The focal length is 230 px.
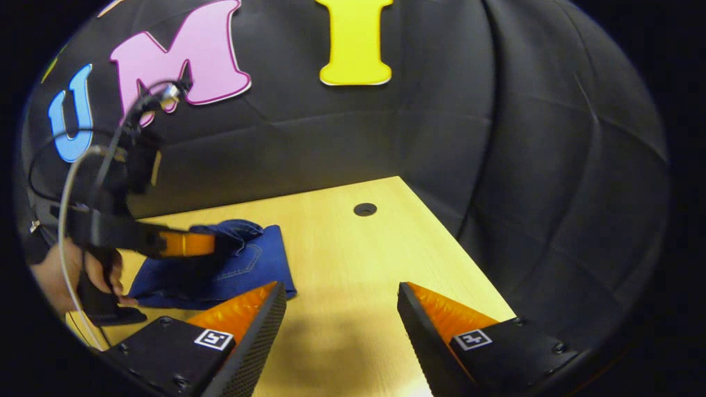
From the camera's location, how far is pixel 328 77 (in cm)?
41.6

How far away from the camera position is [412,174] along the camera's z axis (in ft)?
2.08

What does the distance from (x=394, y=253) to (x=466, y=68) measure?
1.721ft

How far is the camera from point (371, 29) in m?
0.36

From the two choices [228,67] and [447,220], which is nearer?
[228,67]

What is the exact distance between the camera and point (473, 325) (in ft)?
0.27

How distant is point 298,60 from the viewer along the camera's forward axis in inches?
14.78

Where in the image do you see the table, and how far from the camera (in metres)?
(339, 353), 0.220 metres

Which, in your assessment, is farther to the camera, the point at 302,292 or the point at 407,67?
the point at 407,67

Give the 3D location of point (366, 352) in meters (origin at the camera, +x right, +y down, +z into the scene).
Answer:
(0.023, 0.222, 0.219)

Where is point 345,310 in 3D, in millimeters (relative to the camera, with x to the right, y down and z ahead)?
(-8, 184, 286)

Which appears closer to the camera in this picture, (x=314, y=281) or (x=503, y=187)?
(x=314, y=281)

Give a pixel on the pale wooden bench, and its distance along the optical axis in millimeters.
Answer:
(347, 326), 259 millimeters

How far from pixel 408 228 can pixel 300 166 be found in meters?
0.32

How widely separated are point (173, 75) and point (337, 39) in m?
0.38

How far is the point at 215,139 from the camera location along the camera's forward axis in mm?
435

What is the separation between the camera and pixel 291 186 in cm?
58.4

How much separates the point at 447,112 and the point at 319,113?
32.5 centimetres

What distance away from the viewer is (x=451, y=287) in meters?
0.30
